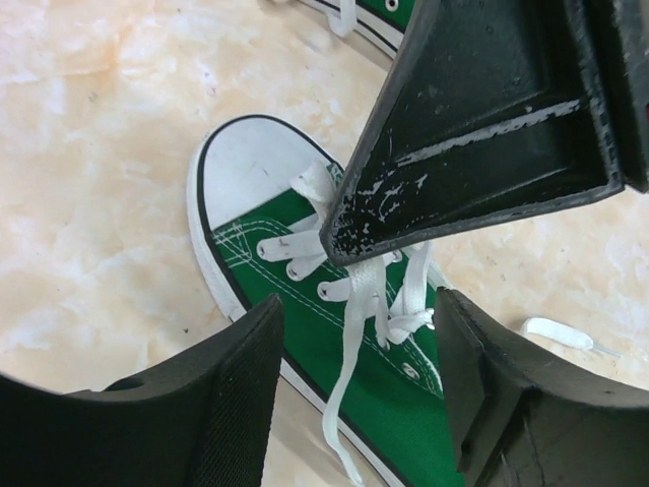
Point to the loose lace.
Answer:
(344, 381)

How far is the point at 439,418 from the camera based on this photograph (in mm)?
194

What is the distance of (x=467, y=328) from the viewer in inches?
4.27

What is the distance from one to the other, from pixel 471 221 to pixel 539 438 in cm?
6.7

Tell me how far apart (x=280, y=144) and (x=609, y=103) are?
16.1 centimetres

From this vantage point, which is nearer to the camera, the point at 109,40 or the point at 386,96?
the point at 386,96

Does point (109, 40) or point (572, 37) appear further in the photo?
point (109, 40)

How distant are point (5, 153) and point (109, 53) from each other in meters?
0.08

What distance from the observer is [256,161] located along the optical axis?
0.22 meters

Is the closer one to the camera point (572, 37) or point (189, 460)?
point (189, 460)

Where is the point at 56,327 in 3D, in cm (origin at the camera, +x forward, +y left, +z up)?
(21.4, 12.4, -3.9)

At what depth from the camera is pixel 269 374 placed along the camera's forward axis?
11.5 centimetres

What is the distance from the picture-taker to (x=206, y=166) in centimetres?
21.7

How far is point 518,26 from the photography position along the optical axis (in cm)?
9.9

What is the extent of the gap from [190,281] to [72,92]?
132 millimetres

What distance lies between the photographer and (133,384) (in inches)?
2.84

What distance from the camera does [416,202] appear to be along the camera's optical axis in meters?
0.12

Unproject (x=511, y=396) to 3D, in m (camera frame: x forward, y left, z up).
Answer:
(0.072, -0.032, -0.026)
